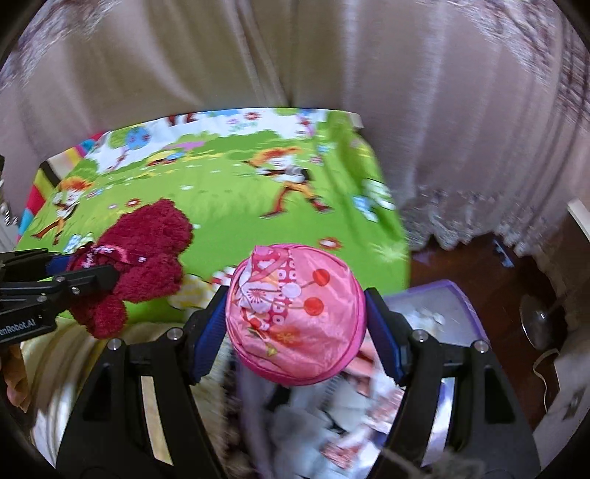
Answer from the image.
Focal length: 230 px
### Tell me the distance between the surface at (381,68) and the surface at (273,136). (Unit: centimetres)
~36.4 centimetres.

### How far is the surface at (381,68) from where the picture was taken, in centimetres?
~47.1 centimetres.

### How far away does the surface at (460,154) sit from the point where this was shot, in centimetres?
~62.2 centimetres.

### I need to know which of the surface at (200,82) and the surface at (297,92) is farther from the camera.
The surface at (297,92).

